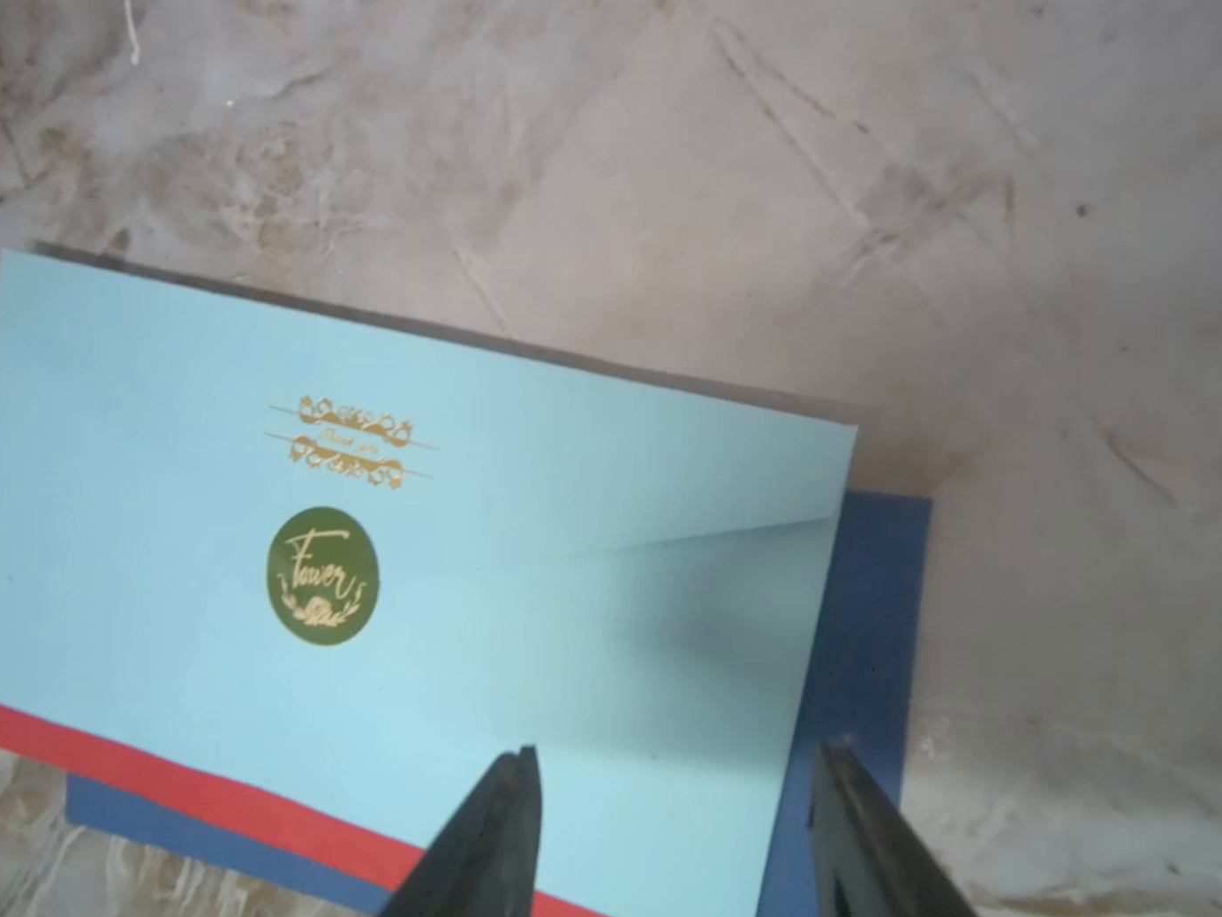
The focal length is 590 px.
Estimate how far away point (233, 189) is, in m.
0.146
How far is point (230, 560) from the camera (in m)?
0.144
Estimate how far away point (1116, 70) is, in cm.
10.8
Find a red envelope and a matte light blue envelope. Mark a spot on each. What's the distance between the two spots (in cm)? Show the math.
Red envelope: at (110, 754), depth: about 15.3 cm
Matte light blue envelope: at (481, 649), depth: about 13.5 cm
Difference across the image: about 10.7 cm
Depth difference = 15.3 - 13.5 = 1.8 cm
Straight-line distance = sqrt(difference across the image^2 + depth difference^2) = sqrt(10.7^2 + 1.8^2) = 10.9 cm
